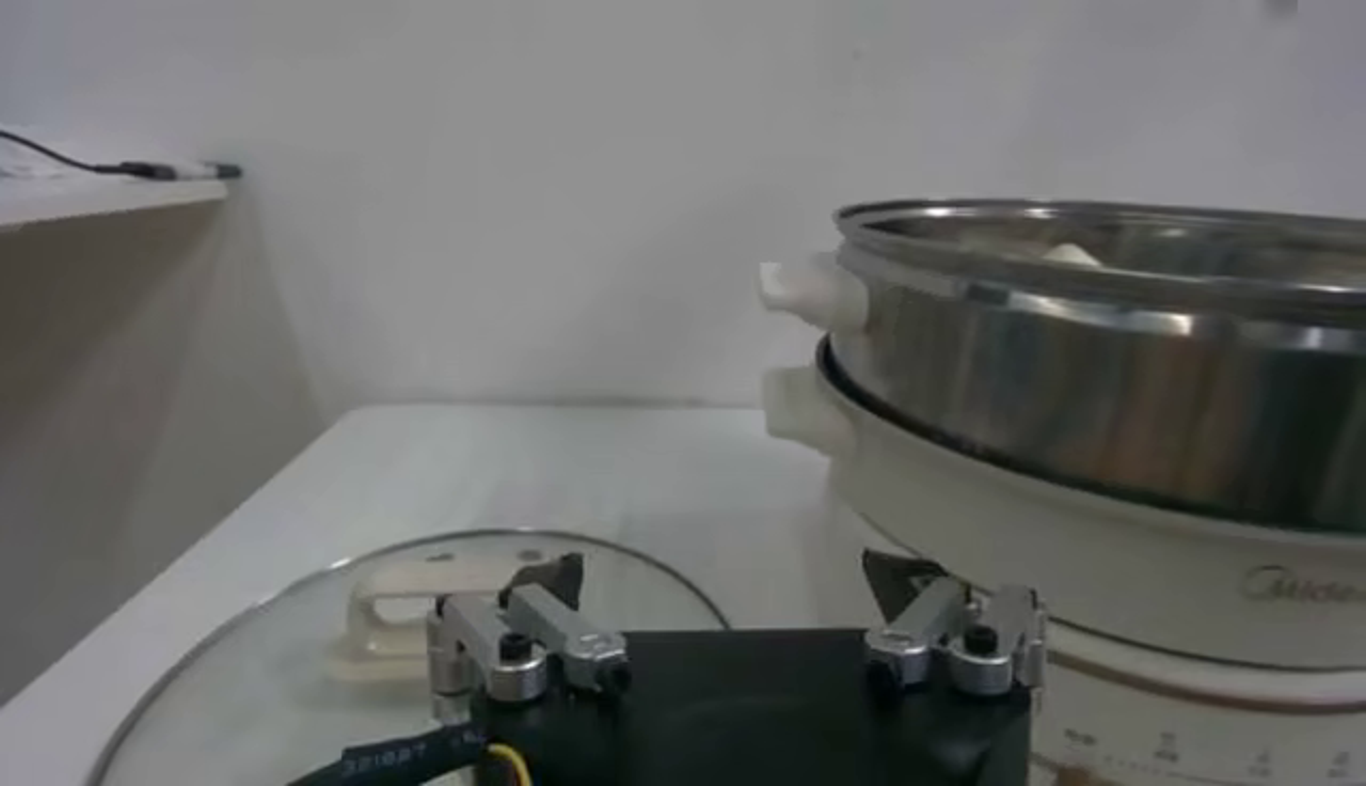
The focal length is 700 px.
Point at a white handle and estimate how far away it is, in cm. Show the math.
Location: (807, 287)
Edges: (760, 291), (867, 291)
Apparent span = 867 - 760 = 107 px
True span ≈ 4.6 cm
Depth = focal length · true span / apparent span = 700 · 4.6 / 107 = 30.1 cm
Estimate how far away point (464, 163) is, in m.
0.614
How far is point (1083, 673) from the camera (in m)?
0.255
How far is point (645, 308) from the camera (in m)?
0.662
